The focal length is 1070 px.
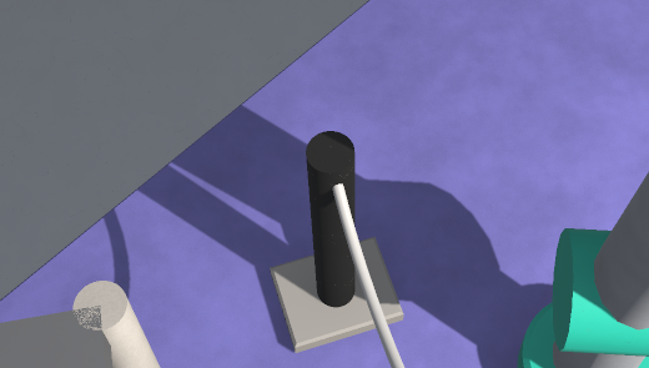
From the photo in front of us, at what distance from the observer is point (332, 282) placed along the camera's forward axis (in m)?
0.730

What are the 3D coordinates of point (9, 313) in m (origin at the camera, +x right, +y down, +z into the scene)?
(-0.229, 0.094, 0.789)

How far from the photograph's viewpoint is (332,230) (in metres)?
0.659

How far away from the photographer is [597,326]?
0.599 m

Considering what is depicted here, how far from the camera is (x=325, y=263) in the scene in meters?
0.706

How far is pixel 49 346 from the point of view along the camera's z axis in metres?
0.305

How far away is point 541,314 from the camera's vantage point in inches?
29.17

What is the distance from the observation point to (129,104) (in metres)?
1.967

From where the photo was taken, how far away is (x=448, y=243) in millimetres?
806

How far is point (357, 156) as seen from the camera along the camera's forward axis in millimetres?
845
